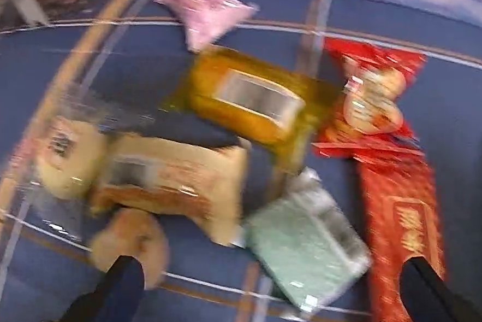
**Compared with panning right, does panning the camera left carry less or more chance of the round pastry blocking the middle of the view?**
more

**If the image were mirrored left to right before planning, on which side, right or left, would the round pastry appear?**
right

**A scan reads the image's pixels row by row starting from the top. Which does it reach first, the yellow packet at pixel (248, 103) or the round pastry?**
the yellow packet

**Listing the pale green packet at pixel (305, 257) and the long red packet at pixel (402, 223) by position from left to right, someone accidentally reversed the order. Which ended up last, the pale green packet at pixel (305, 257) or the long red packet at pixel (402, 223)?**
the pale green packet

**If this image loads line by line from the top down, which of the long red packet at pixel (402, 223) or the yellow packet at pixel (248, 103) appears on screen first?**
the yellow packet

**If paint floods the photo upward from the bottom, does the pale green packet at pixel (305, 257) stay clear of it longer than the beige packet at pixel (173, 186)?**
no

